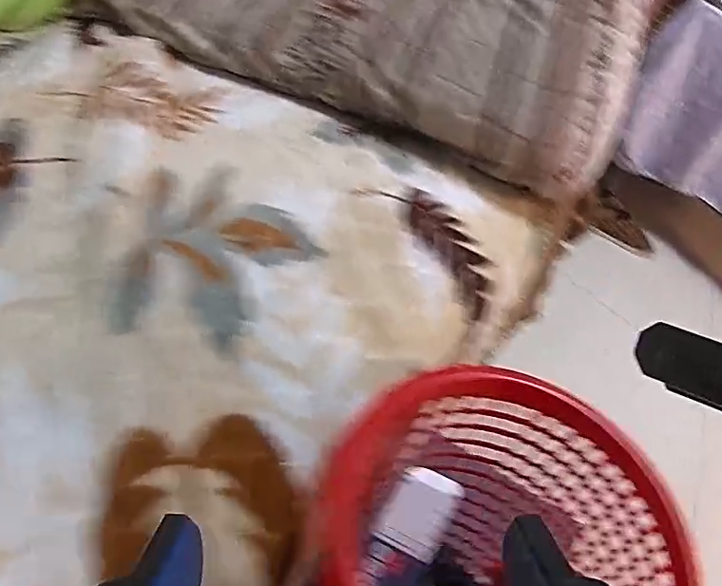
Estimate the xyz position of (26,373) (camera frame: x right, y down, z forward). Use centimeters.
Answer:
(-14.6, 3.1, 22.4)

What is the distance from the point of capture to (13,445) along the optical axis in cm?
19.7

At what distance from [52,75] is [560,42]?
1.465 feet

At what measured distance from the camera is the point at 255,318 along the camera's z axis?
0.977 feet

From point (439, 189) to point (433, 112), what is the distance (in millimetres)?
70

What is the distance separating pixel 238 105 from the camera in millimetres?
490

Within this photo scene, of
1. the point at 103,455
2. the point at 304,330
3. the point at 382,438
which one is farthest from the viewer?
the point at 304,330

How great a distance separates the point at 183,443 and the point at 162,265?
0.11 meters

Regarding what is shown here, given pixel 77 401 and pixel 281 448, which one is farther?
pixel 281 448

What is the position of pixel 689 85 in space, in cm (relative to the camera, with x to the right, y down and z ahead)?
(96.9, -65.1, 147.7)

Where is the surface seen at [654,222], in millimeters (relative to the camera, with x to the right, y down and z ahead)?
(1007, -269, 1839)

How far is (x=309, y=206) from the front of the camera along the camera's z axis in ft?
1.27

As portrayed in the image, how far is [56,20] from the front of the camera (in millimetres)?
552

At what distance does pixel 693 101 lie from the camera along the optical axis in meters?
1.49

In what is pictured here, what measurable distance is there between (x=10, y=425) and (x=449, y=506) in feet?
0.76

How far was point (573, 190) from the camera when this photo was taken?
0.49m

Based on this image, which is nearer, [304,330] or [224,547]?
[224,547]

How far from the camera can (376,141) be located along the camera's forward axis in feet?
1.62

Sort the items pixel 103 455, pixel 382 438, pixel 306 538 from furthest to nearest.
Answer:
pixel 382 438
pixel 306 538
pixel 103 455

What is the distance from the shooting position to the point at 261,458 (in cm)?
24.6

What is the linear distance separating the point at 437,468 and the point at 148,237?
215 mm

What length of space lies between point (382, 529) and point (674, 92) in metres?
1.69

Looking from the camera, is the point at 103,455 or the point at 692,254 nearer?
the point at 103,455
